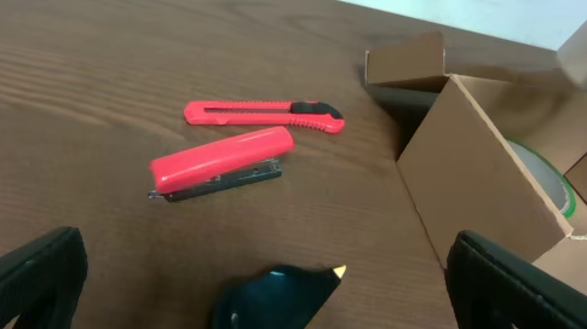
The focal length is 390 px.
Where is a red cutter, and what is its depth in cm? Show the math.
Pixel: (314, 115)
Edge pixels: (185, 108), (342, 118)
Size in the image = √((342 - 185)² + (118 - 108)²) = 157 px
Real size ≈ 14.4 cm
Depth = focal length · real size / size in the image = 390 · 14.4 / 157 = 35.8 cm
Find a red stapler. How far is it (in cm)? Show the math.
Pixel: (230, 163)
Edge pixels: (155, 181), (291, 148)
Size in the image = √((291 - 155)² + (181 - 148)²) = 140 px
Real size ≈ 9.9 cm
Depth = focal length · real size / size in the image = 390 · 9.9 / 140 = 27.6 cm
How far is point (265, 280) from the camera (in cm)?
23.0
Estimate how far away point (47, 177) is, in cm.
26.7
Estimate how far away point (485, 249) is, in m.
0.082
